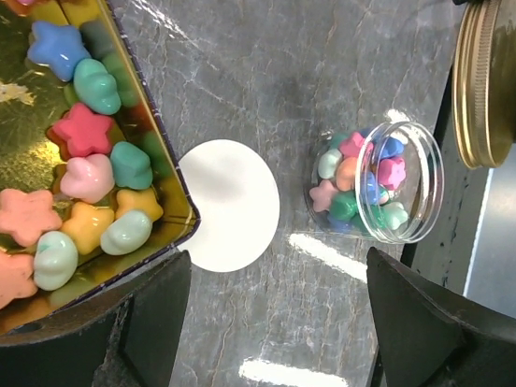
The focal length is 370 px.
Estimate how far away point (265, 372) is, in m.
0.25
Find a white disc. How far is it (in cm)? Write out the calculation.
Pixel: (230, 180)
Edges: (228, 271), (230, 140)
Size in the image = √((230 − 228)² + (271 − 140)²) = 131 px
Real size ≈ 8.1 cm
Depth = focal length × real size / size in the image = 370 × 8.1 / 131 = 22.9 cm
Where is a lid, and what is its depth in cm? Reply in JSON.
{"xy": [497, 30], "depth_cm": 13.7}
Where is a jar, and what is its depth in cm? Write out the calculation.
Pixel: (375, 187)
Edges: (365, 237), (386, 122)
Size in the image = √((386 − 365)² + (237 − 122)²) = 117 px
Real size ≈ 7.9 cm
Depth = focal length × real size / size in the image = 370 × 7.9 / 117 = 25.0 cm
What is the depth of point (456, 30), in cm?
41.1
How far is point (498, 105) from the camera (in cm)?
15.2
